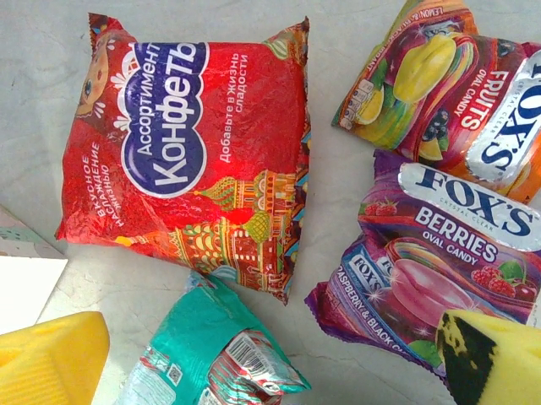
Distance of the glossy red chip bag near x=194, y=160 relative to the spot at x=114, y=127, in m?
0.062

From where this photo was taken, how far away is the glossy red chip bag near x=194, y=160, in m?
0.241

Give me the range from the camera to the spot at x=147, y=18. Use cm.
38.7

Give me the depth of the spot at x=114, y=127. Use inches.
9.3

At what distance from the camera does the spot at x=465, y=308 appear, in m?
0.192

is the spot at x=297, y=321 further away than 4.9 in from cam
yes

